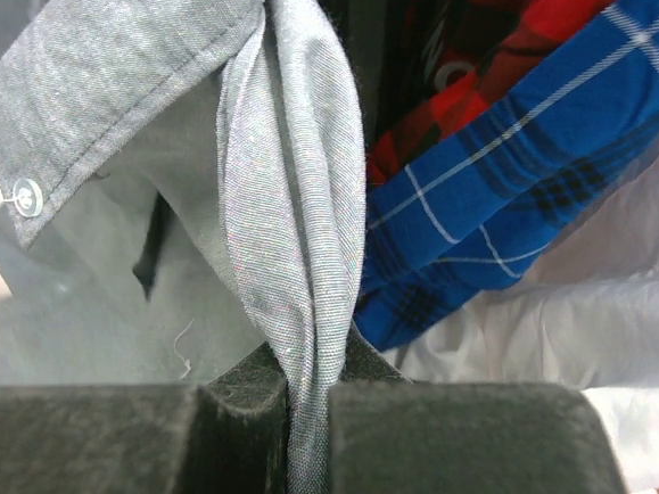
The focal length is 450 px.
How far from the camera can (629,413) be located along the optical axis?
0.757ft

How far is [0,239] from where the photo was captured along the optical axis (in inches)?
19.34

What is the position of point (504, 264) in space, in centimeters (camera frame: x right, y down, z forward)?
(12.0, 1.2, 30.2)

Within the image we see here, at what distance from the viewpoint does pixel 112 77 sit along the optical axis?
0.12 meters

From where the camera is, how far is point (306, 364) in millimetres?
85

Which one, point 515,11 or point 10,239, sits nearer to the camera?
point 515,11

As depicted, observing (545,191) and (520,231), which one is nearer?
(545,191)

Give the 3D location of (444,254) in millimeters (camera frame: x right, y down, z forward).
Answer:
(85, 5, 331)

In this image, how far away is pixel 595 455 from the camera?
0.03 m

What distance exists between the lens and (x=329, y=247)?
93 mm

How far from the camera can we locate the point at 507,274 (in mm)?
314

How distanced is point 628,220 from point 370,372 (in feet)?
1.16

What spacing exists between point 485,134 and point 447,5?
10.9 centimetres

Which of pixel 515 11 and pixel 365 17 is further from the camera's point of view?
pixel 515 11

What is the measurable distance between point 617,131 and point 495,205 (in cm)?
6.3

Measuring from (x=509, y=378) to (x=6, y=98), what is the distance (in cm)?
39.3

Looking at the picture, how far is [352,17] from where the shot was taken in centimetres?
18.9
